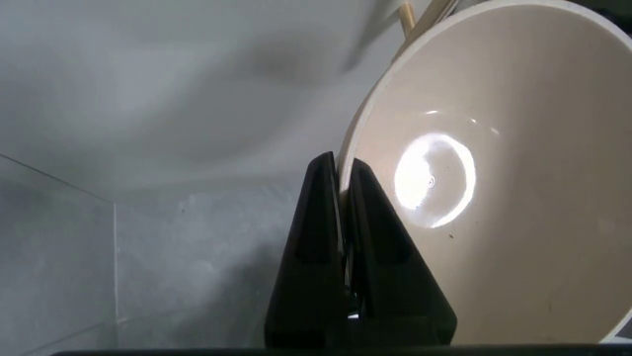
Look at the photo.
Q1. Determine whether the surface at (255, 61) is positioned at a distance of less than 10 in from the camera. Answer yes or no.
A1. yes

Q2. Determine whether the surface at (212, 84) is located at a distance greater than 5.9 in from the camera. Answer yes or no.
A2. yes

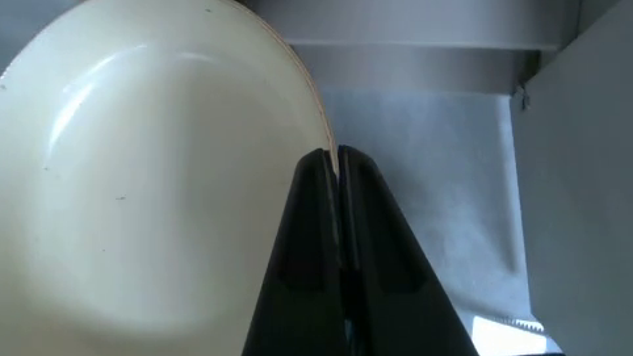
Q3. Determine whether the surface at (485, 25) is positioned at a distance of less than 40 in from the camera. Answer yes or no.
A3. yes

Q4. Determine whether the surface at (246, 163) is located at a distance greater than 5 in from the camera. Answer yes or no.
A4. yes

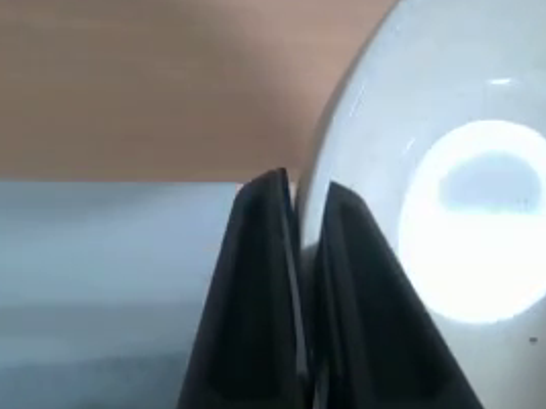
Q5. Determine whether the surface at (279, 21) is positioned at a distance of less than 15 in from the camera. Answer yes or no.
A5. yes

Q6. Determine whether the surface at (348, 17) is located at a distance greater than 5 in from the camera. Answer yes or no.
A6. yes

